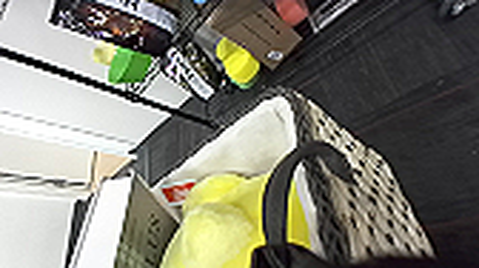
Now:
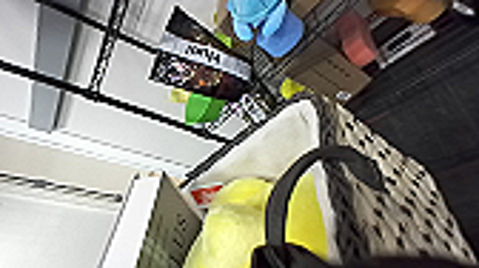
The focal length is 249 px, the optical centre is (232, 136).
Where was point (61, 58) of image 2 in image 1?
out of view
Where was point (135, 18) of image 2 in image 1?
out of view
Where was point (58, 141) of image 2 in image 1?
out of view
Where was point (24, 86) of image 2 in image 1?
out of view
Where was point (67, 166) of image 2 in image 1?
out of view
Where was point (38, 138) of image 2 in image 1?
out of view
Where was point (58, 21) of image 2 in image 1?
out of view
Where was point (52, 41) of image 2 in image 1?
out of view
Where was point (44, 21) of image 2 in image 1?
out of view
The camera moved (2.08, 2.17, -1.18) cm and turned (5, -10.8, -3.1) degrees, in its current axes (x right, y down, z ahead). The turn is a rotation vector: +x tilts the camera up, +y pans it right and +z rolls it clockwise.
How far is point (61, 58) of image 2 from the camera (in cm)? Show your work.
Match in image 1: out of view, so can't triangulate
Estimated depth ~ 70.0 cm
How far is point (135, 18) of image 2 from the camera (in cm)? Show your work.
Match in image 1: out of view, so can't triangulate
Estimated depth ~ 64.5 cm
